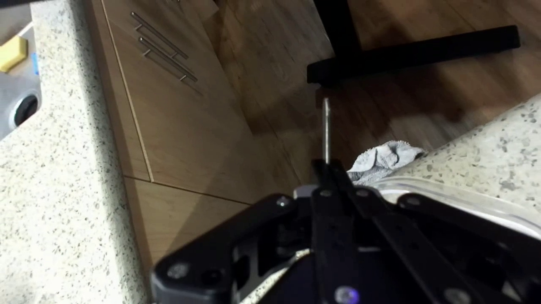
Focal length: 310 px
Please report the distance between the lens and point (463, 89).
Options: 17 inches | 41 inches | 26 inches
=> 41 inches
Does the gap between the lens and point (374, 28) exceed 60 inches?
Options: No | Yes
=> No
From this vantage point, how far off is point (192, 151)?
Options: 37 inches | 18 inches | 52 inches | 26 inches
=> 26 inches
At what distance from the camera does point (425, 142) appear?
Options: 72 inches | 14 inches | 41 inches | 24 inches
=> 41 inches
